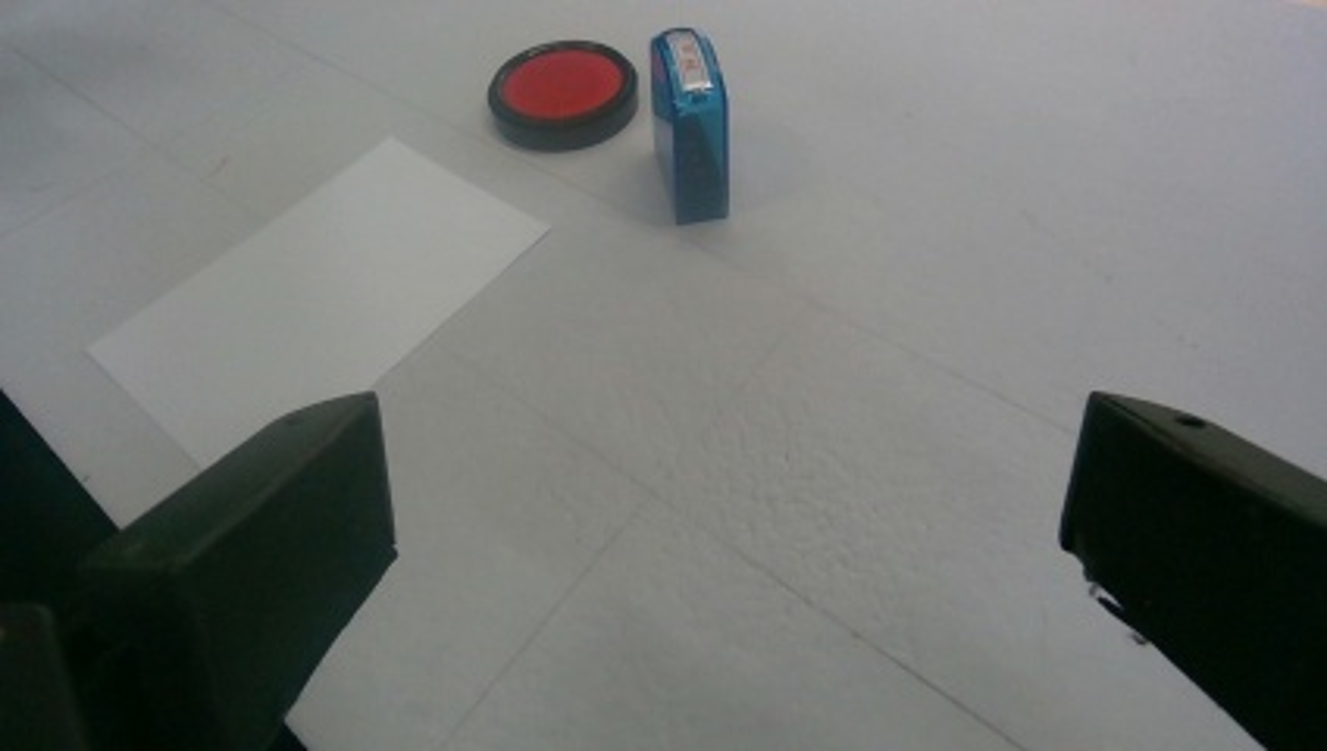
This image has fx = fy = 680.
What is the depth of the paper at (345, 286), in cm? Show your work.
True span ≈ 14.8 cm
Opposite edges: (156, 418), (482, 191)
Span in pixels = √((482 − 156)² + (418 − 191)²) = 397 px
Depth = focal length × true span ÷ span in pixels = 680 × 14.8 ÷ 397 = 25.4 cm
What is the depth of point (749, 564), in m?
0.194
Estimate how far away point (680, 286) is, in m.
0.253
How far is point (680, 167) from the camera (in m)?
0.249
